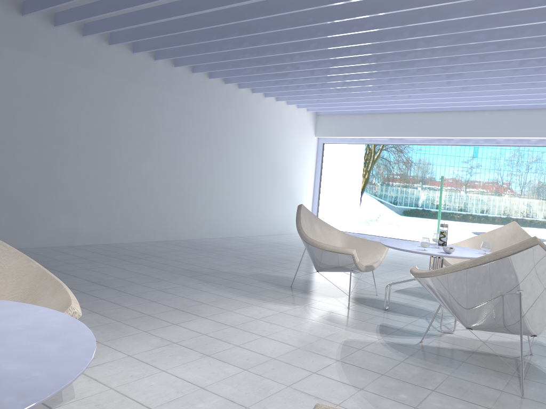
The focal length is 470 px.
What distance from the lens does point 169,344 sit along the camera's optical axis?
253cm

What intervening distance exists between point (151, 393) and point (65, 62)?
4564 mm

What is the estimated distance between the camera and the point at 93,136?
5.72m

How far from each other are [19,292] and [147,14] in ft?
12.6

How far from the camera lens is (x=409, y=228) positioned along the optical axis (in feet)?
34.0

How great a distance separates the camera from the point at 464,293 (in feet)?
8.05

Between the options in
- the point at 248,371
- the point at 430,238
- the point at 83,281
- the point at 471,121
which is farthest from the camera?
the point at 430,238

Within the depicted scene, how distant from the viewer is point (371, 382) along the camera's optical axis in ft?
7.39

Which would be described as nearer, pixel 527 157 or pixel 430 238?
pixel 527 157

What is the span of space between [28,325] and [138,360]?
1.32 m

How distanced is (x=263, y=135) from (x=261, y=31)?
359 cm

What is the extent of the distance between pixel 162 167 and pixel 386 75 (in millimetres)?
3286

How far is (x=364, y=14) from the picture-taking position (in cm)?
416

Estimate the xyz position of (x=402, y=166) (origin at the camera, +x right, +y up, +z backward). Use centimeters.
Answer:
(288, 85, -1049)

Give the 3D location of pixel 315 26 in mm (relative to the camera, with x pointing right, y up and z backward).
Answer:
(441, 1832, -4858)

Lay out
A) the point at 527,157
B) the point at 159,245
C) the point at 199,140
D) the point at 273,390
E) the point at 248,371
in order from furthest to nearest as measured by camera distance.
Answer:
the point at 527,157 → the point at 199,140 → the point at 159,245 → the point at 248,371 → the point at 273,390

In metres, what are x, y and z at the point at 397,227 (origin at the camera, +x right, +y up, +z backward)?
(2.77, -0.52, -10.53)

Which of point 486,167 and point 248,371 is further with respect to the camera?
point 486,167

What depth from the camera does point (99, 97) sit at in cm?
574

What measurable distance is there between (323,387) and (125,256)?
352 cm

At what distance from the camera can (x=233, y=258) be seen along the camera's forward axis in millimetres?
5646

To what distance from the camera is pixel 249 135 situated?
26.5 feet

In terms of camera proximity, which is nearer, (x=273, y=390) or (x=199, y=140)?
(x=273, y=390)
